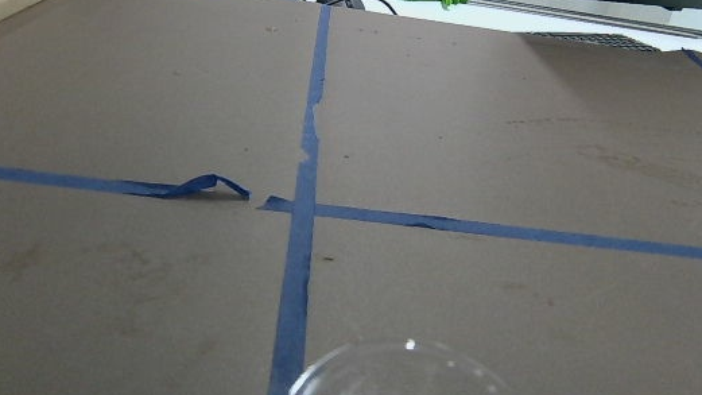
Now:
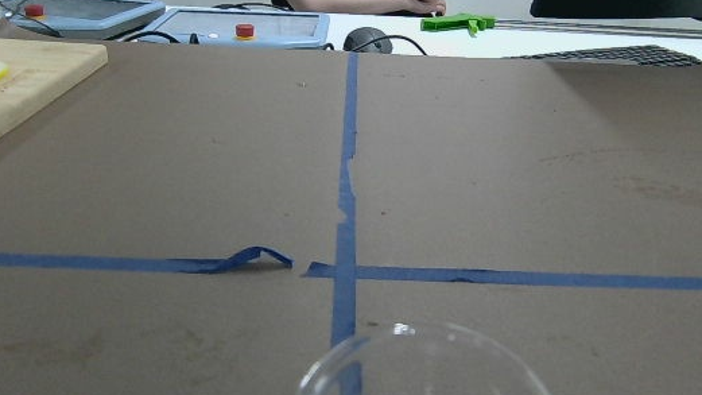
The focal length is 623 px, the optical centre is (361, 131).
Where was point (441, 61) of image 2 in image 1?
[415, 22]
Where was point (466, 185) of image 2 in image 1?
[432, 138]
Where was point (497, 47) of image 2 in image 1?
[470, 20]
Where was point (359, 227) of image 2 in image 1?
[320, 167]
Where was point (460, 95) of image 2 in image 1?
[431, 55]
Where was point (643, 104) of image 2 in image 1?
[610, 81]
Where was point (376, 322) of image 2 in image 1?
[332, 258]
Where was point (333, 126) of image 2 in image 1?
[301, 71]
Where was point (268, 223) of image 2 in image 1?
[227, 155]
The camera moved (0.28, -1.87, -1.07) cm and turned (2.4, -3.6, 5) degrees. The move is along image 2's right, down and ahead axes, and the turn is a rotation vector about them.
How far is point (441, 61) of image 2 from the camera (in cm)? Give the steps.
Same point in image 1: (415, 22)
Lens distortion: small
With the camera's turn undone = (415, 22) rotated by (-2.4, 3.6, -5) degrees = (446, 42)
Shift in y = 42 - 61 = -19 px
Pixels from centre = 42 - 131 = -89 px
Depth = (focal length × move down - pixels from centre × move ahead) / shift = (623 × (-1.87) - (-89) × (-1.07)) / (-19) = (-1165.01 - 95.23) / (-19) = -1260.24 / (-19) = 66.3 cm
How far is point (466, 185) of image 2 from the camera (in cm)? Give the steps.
Same point in image 1: (432, 138)
Lens distortion: small
With the camera's turn undone = (432, 138) rotated by (-2.4, 3.6, -5) degrees = (474, 156)
Shift in y = 156 - 185 = -29 px
Pixels from centre = 156 - 131 = 25 px
Depth = (focal length × move down - pixels from centre × move ahead) / shift = (623 × (-1.87) - 25 × (-1.07)) / (-29) = (-1165.01 - (-26.75)) / (-29) = -1138.26 / (-29) = 39.3 cm
